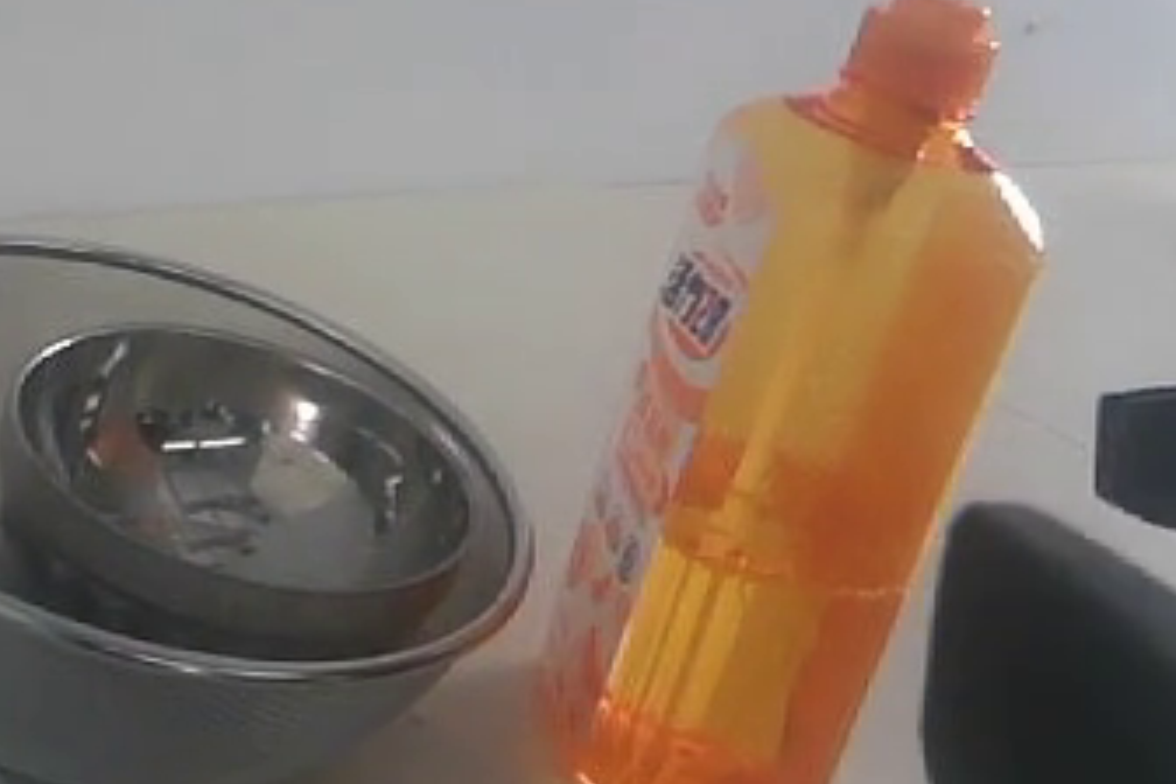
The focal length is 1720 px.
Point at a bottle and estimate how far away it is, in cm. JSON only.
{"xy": [859, 253], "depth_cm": 43.2}
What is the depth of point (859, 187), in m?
0.434
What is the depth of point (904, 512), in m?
0.447
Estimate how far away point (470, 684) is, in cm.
52.5
